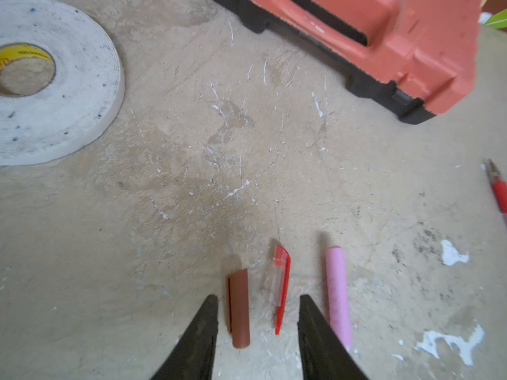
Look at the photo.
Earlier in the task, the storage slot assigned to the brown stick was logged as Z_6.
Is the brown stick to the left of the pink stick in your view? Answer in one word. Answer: Yes
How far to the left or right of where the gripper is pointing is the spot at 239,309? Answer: left by 1.1 cm
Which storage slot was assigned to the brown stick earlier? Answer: Slot Z_6
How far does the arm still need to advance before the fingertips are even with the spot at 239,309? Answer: approximately 2.6 cm
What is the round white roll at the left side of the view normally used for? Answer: It looks like a roll of tape, which is normally used for sticking or sealing things together.
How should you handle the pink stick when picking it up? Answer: Grip it gently around the middle.
